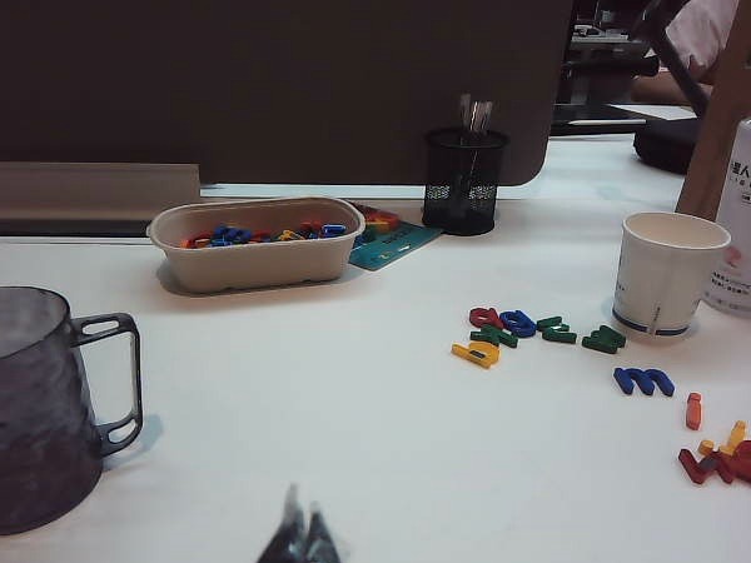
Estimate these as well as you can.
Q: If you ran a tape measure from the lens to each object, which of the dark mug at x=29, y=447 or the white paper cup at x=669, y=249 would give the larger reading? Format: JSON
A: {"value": "the white paper cup"}
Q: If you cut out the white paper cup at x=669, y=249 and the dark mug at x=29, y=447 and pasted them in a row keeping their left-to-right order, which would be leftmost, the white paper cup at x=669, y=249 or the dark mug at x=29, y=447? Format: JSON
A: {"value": "the dark mug"}
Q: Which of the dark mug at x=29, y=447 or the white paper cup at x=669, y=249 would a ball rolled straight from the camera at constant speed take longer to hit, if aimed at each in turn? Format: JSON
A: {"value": "the white paper cup"}
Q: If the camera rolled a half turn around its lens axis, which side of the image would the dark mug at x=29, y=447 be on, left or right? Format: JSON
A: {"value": "right"}
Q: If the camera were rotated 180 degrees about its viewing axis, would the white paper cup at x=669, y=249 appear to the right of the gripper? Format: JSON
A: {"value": "no"}
